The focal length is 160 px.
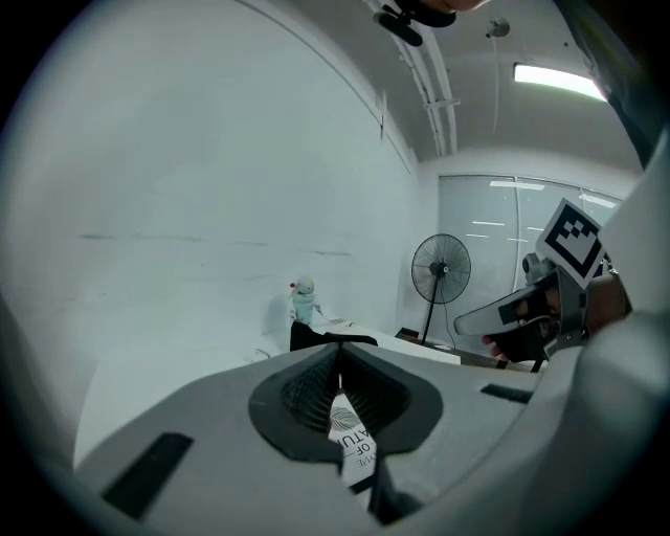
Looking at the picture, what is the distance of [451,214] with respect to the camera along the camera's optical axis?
175.2 cm

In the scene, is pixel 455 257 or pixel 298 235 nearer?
pixel 298 235

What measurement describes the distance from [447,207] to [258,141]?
225.9 cm

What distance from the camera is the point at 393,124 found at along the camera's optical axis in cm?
118.2

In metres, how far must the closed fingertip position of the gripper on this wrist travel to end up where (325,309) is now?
0.68

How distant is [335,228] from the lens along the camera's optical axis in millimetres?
751

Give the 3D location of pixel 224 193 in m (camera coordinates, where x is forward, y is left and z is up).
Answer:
(0.372, 0.309, 0.207)

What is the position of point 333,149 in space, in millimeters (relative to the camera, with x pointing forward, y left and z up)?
(661, 4, 564)

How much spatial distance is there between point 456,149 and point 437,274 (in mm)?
1800

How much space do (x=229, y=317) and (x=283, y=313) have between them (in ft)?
0.66

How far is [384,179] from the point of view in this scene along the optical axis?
1099mm

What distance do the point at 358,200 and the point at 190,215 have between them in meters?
0.79

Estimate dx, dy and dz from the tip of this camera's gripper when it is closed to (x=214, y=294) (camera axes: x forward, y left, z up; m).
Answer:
(0.279, 0.353, -0.028)

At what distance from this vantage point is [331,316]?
808 millimetres

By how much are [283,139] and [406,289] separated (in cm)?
196.3

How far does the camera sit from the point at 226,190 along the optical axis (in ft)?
1.23

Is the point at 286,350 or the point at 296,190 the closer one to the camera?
the point at 286,350

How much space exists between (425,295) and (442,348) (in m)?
0.95

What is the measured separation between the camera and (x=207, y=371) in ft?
0.95

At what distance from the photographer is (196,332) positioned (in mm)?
352

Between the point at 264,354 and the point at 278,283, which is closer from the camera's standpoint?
the point at 264,354

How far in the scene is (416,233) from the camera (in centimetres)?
195.6

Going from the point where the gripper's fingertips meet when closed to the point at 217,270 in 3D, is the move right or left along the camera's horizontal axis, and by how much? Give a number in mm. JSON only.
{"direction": "left", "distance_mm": 340}

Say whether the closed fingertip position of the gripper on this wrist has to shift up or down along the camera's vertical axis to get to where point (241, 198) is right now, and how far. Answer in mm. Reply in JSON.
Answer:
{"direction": "up", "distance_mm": 256}

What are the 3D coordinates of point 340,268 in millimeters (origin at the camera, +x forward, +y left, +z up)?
(821, -34, -11)

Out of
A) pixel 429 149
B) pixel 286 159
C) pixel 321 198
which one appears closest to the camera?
pixel 286 159

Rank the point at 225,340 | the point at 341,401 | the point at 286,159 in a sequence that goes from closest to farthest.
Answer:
the point at 341,401 → the point at 225,340 → the point at 286,159
